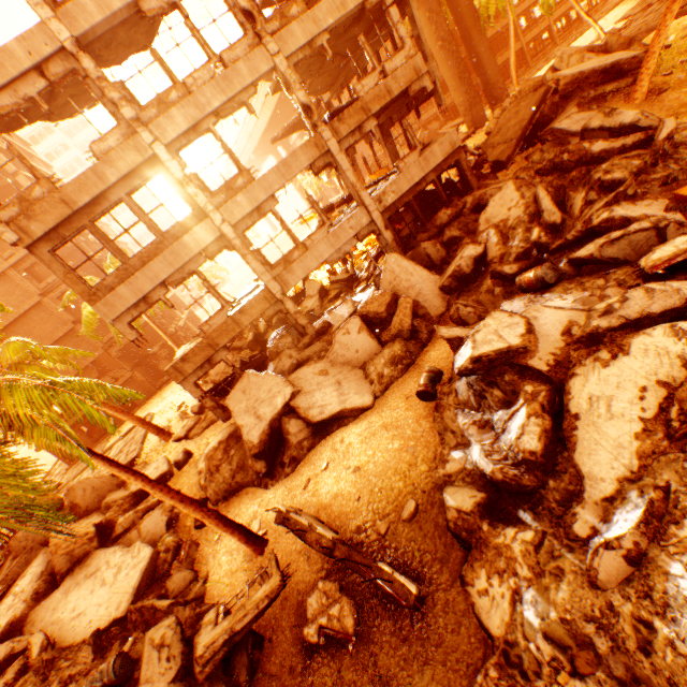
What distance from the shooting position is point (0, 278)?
2783 cm

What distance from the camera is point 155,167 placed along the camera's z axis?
11.0 meters

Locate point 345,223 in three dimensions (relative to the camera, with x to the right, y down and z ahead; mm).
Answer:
(63, -4704, 13500)

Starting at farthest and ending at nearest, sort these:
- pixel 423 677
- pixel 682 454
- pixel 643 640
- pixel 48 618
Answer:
pixel 48 618
pixel 423 677
pixel 682 454
pixel 643 640

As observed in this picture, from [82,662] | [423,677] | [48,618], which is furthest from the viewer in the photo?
[48,618]

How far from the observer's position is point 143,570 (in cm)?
1073

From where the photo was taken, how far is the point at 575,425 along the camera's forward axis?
549cm

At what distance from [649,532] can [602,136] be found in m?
12.2

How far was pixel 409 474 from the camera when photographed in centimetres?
777

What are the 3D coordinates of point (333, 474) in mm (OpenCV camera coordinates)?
(-266, 3424, 8945)

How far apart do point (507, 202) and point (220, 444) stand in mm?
13164

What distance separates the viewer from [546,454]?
565 centimetres

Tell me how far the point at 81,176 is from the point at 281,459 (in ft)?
34.6

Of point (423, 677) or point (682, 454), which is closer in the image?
point (682, 454)

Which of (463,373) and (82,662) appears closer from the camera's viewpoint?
(463,373)

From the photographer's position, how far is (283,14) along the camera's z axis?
11.4 metres

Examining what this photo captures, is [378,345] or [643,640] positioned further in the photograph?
[378,345]

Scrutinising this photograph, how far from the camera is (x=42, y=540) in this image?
512 inches

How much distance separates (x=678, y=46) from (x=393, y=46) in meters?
12.5

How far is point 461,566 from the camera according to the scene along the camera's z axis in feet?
19.8

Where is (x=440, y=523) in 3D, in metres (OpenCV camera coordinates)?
(1.90, 3.51, 6.71)

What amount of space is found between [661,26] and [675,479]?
625 inches

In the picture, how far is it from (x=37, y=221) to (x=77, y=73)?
4.43 m
